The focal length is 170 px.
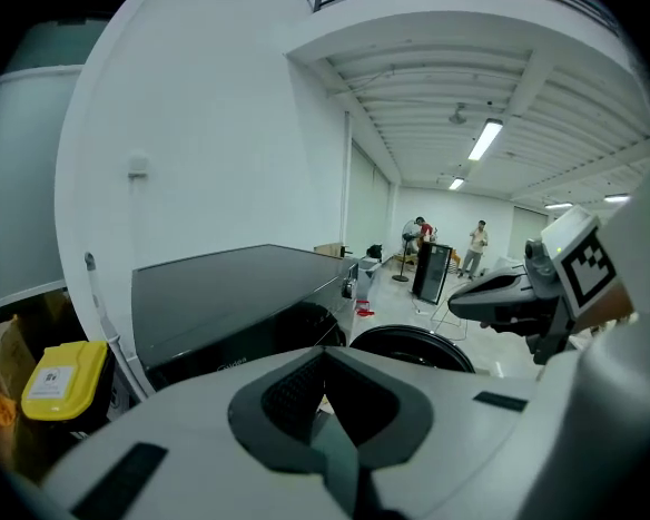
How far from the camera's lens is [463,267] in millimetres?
4159

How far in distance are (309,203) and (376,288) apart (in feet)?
4.041

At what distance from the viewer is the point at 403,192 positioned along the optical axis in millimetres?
5210

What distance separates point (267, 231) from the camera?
112.8 centimetres

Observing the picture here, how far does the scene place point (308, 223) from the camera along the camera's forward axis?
1513 mm

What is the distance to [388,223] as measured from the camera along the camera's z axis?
196.96 inches

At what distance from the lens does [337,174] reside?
5.924ft

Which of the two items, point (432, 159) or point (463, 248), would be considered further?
point (463, 248)

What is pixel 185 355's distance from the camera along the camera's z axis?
0.140m

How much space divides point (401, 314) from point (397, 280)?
1.601 m

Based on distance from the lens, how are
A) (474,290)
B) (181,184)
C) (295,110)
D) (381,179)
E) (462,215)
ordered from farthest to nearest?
(462,215), (381,179), (295,110), (181,184), (474,290)

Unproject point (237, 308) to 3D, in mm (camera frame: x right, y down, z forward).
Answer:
(-139, 78, 246)

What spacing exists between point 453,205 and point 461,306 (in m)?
6.185

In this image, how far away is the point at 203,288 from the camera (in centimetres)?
30.0

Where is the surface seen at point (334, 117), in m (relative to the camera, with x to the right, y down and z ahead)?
(0.108, -1.546, 1.527)

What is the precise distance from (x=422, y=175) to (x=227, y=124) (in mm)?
5152

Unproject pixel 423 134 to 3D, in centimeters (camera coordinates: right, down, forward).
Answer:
(163.2, -209.2, 221.8)

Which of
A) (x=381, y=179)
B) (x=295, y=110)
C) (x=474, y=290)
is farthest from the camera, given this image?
(x=381, y=179)

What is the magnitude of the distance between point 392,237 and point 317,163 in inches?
183.37

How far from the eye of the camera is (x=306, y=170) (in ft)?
4.427

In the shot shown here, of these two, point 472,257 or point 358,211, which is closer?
point 358,211

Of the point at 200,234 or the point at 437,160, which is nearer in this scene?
the point at 200,234

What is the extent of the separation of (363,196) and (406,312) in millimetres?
2098
